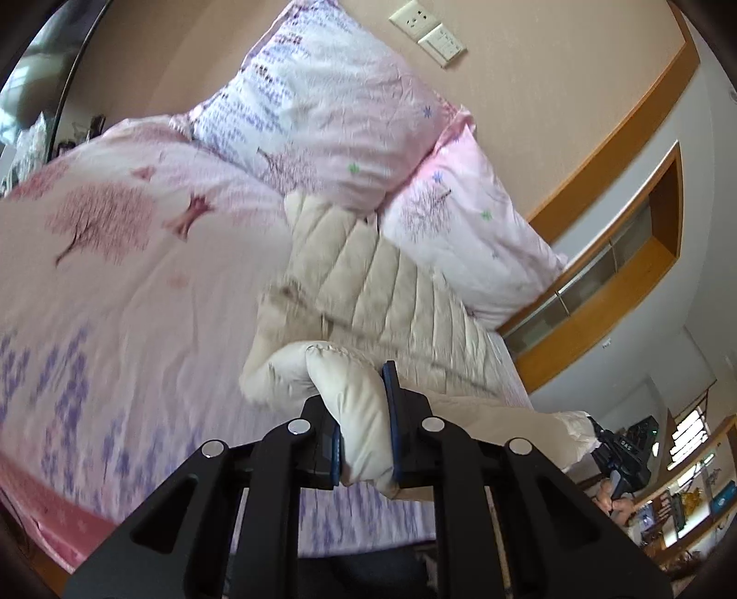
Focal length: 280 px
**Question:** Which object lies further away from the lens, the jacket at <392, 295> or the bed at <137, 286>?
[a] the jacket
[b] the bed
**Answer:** [a] the jacket

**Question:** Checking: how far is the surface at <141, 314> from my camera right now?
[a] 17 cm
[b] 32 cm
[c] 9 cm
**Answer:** [a] 17 cm

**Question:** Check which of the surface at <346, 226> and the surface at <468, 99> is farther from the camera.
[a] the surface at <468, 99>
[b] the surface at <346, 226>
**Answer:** [a] the surface at <468, 99>

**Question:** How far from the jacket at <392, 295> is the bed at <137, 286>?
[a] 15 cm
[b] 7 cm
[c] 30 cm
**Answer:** [c] 30 cm

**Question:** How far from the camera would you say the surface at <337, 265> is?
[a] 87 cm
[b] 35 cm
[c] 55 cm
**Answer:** [b] 35 cm

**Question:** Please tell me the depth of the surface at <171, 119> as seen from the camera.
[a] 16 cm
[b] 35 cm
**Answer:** [b] 35 cm

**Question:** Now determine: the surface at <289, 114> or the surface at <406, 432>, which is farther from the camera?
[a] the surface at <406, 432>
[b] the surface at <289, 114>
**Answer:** [b] the surface at <289, 114>

